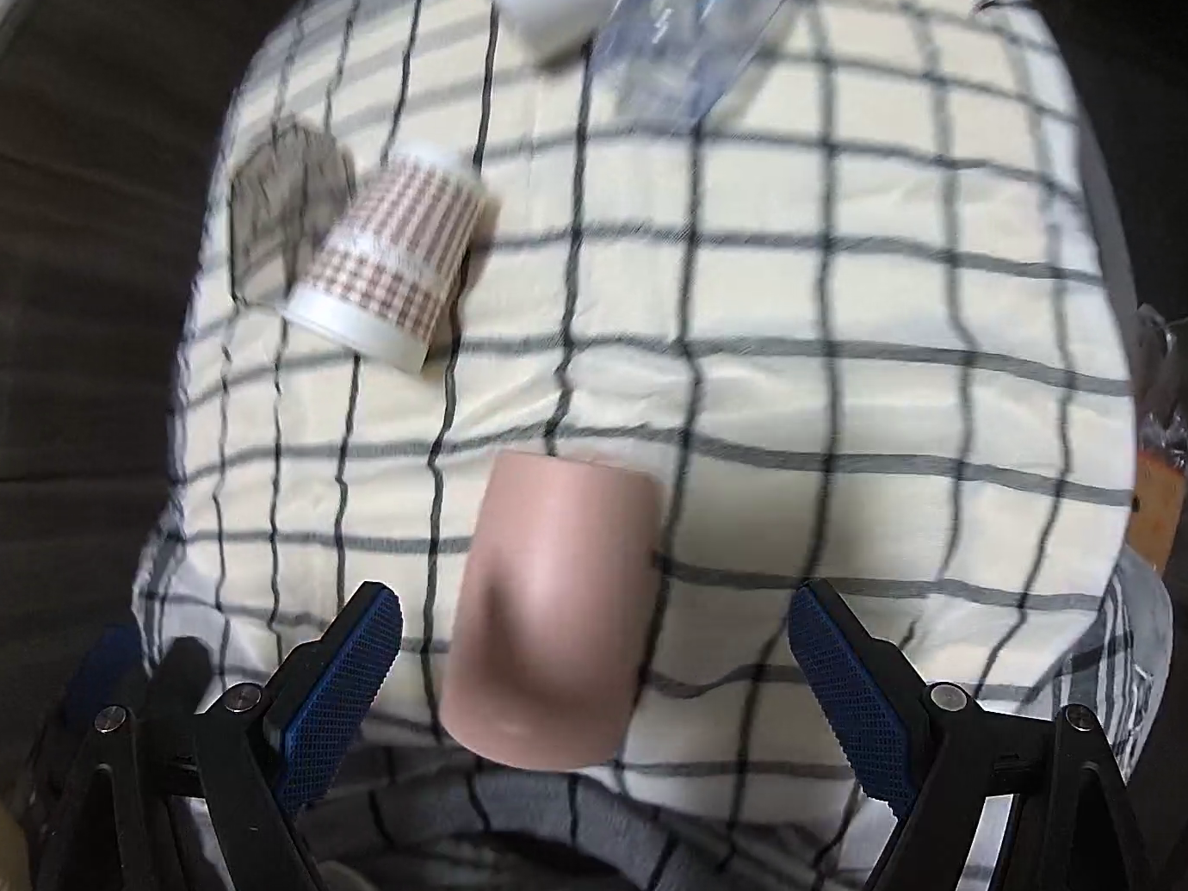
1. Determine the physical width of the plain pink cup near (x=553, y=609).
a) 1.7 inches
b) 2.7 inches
b
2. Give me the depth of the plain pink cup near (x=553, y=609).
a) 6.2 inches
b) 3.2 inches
a
